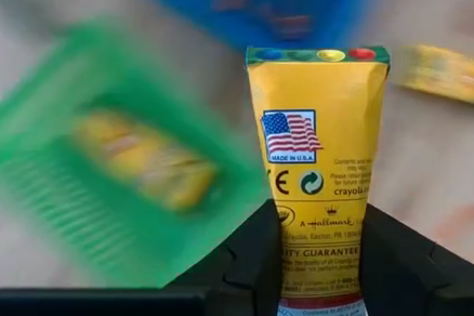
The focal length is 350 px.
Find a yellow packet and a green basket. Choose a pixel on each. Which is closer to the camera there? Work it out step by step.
Yellow packet: pixel (316, 87), depth ≈ 8.1 cm
Green basket: pixel (139, 241), depth ≈ 25.2 cm
Depths: 8.1 < 25.2
Closer to the camera: yellow packet
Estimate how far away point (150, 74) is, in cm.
26.3
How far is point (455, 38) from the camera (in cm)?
28.8
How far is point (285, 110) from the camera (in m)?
0.082
